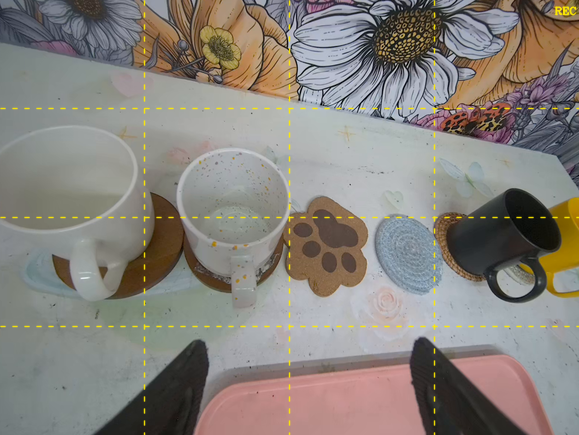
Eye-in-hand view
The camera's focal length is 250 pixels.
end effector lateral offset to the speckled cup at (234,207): left 8.5 centimeters
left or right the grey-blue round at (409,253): right
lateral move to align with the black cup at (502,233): right 23.4 centimeters
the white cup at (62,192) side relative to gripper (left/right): left
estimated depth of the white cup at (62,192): 20.3 centimeters
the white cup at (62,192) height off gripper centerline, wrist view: up 1.1 centimeters
